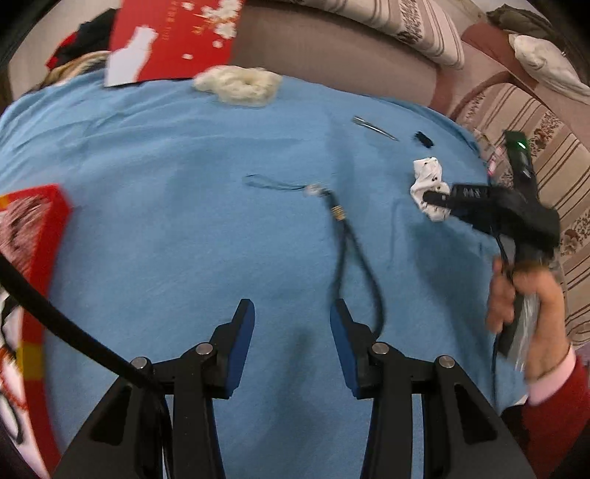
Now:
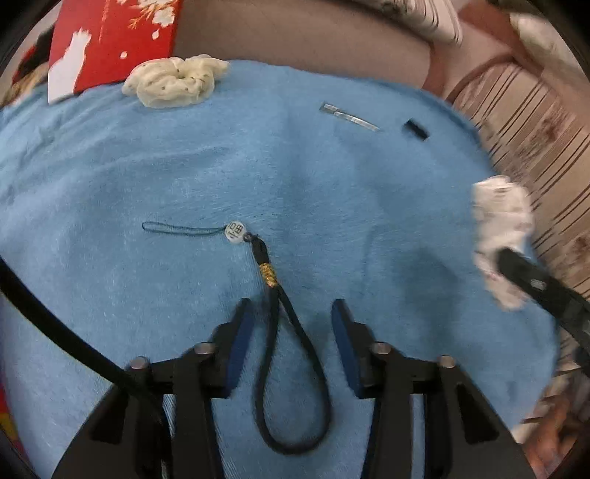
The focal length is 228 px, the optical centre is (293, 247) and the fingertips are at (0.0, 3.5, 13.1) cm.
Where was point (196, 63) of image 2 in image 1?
[260, 74]
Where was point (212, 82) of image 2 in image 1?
[274, 91]
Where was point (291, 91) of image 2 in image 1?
[329, 105]
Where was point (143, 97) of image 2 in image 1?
[220, 94]
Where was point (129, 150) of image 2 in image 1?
[217, 130]
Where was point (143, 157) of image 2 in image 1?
[233, 137]
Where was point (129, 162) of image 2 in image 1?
[221, 138]
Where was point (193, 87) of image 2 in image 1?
[259, 92]
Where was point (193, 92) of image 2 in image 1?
[259, 96]
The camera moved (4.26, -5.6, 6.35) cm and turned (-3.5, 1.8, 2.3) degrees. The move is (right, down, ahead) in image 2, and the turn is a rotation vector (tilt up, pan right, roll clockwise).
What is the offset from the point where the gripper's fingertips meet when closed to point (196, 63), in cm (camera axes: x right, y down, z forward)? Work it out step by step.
Same point in image 1: (260, 74)
Lens distortion: too large to triangulate
Depth by eye ≈ 17.5 cm
Right of the camera ≈ -10.9 cm
Down from the camera ≈ -20.6 cm
Offset = (right, down, depth) − fingertips = (-10.9, -20.6, 17.5) − (0.0, 3.5, 13.1) = (-10.9, -24.1, 4.4) cm
Between the fingers? no
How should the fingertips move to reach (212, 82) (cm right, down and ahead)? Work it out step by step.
Same point in image 1: (274, 91)
Lens distortion: too large to triangulate
Depth by eye ≈ 19.0 cm
Right of the camera ≈ -8.9 cm
Down from the camera ≈ -18.1 cm
Offset = (right, down, depth) − fingertips = (-8.9, -18.1, 19.0) − (0.0, 3.5, 13.1) = (-8.9, -21.6, 5.9) cm
Between the fingers? no
